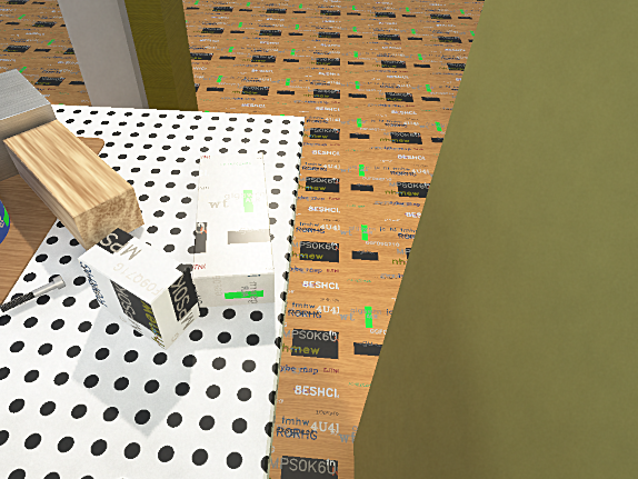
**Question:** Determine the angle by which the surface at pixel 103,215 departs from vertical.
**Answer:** 0 degrees

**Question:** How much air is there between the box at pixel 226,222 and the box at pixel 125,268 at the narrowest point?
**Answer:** 0.004 m

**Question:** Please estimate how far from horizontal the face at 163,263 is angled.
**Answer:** 0 degrees

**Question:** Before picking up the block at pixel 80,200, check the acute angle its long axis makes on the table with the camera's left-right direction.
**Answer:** 44 degrees

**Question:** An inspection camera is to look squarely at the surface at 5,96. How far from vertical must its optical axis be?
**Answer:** 0 degrees

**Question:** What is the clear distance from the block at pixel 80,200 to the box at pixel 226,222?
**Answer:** 0.048 m

